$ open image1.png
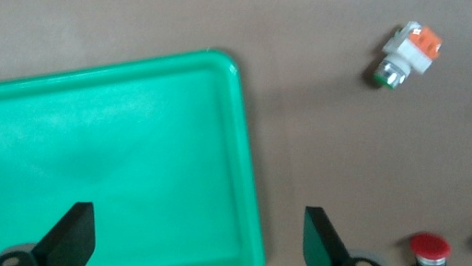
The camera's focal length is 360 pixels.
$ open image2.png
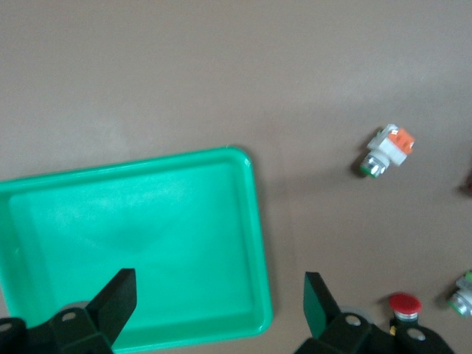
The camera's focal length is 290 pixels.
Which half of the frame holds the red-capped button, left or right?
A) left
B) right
B
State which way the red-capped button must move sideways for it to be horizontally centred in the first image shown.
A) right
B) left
B
